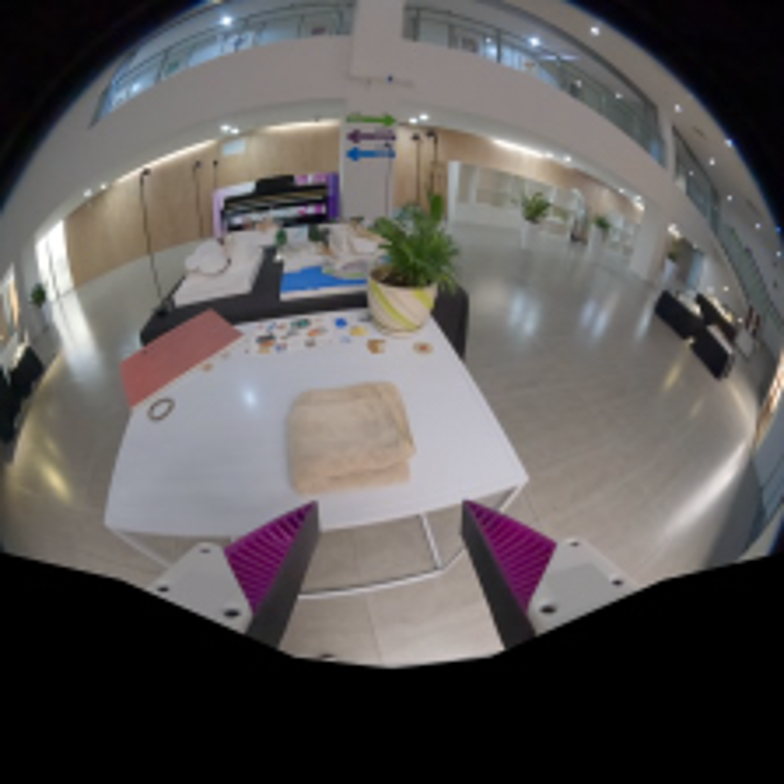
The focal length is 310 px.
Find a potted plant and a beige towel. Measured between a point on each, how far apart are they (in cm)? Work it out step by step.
Potted plant: pixel (400, 292), depth: about 66.6 cm
Beige towel: pixel (351, 435), depth: about 51.8 cm
Difference in the image plane: about 31.1 cm
Depth difference = 66.6 - 51.8 = 14.8 cm
Total distance = sqrt(difference in the image plane^2 + depth difference^2) = sqrt(31.1^2 + 14.8^2) = 34.4 cm
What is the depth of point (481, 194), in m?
4.912
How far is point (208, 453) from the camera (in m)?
0.486
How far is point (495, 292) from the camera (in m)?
2.985
